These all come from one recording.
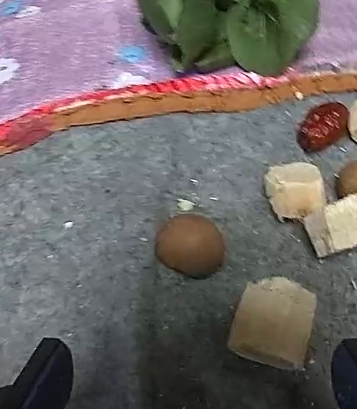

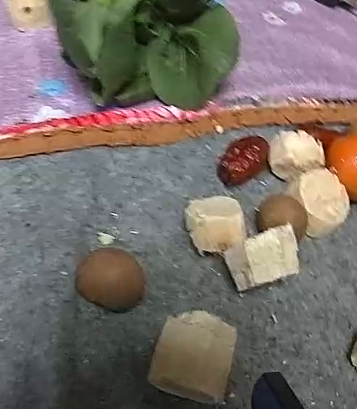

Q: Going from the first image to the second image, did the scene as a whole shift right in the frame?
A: no
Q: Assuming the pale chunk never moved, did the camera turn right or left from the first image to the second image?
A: right
